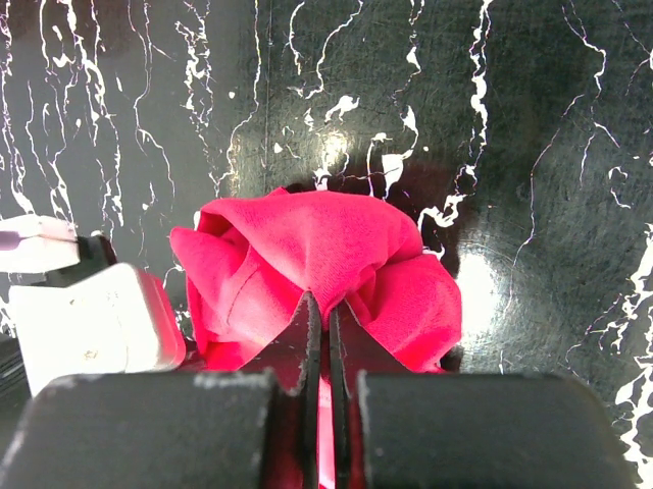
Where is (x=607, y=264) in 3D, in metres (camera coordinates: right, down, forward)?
(0.152, 0.009, 0.217)

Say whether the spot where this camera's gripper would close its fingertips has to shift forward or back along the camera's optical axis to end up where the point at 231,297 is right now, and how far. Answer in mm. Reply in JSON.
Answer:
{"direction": "forward", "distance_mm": 37}

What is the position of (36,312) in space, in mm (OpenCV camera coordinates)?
(-100, 21, 134)

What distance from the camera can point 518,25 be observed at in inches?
7.92

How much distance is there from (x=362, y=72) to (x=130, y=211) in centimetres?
22.7

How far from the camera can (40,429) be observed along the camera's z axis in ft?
0.104

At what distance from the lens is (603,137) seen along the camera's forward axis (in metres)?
0.201

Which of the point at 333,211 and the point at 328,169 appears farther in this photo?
the point at 328,169

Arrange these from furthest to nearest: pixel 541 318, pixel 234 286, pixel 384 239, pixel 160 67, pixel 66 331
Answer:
pixel 160 67
pixel 541 318
pixel 234 286
pixel 384 239
pixel 66 331

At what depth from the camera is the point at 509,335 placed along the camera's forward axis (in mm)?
249

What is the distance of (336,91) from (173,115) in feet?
0.422

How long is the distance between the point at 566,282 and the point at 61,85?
1.317 feet

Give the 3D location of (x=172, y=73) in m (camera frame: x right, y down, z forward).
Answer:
(-0.113, -0.126, 0.284)

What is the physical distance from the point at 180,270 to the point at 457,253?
0.224 meters

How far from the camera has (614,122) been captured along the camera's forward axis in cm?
19.8

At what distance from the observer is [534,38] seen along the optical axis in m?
0.200

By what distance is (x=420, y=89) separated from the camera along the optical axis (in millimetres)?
227

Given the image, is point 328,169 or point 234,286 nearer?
point 234,286

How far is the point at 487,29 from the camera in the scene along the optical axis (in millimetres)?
207

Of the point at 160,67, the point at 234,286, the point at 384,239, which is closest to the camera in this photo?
the point at 384,239

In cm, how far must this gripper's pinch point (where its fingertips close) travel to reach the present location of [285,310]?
2.8

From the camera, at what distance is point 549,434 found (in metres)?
0.031

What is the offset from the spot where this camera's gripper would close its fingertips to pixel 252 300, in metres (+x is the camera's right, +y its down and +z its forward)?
(-0.033, 0.004, 0.030)

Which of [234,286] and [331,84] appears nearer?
[234,286]

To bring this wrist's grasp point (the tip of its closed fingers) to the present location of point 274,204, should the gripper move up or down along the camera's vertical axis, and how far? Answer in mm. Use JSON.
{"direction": "up", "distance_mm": 39}

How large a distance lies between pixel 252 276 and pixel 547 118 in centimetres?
17.2

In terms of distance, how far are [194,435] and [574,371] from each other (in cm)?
27.0
